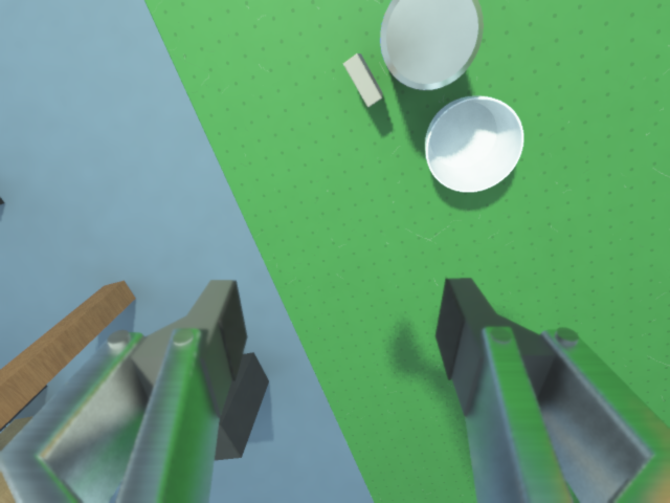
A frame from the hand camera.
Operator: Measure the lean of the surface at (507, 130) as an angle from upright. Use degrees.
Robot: 9 degrees
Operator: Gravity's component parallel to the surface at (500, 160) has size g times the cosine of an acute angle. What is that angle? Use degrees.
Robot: 7 degrees
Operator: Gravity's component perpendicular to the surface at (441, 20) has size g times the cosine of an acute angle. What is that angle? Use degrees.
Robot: 0 degrees
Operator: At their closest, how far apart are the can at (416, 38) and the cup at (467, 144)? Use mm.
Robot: 25 millimetres
